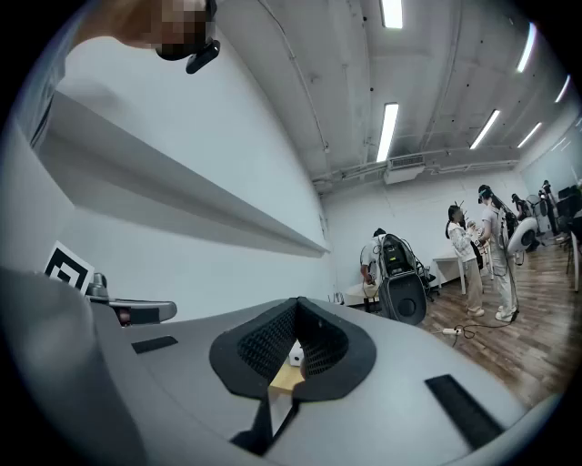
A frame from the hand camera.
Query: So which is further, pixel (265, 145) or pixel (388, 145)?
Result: Pixel (388, 145)
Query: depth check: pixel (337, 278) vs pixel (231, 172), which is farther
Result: Pixel (337, 278)
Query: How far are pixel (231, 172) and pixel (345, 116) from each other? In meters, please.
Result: About 2.2 m
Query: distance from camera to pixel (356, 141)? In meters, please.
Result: About 2.1 m
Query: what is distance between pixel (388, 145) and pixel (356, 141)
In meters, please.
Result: About 0.6 m
